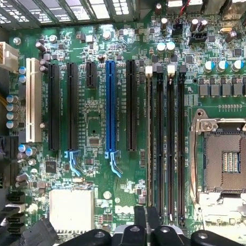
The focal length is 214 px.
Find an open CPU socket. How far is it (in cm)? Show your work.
Location: (231, 159)
Endpoints: (231, 118), (233, 222)
Size in the image = sqrt((233 - 231)**2 + (222 - 118)**2) = 104 px
Actual size ~ 10.1 cm
Distance from the camera = focal length * actual size / size in the image = 214 * 10.1 / 104 = 20.8 cm
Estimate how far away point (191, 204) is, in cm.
20.9
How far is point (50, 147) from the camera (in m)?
0.22
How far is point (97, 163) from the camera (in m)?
0.22
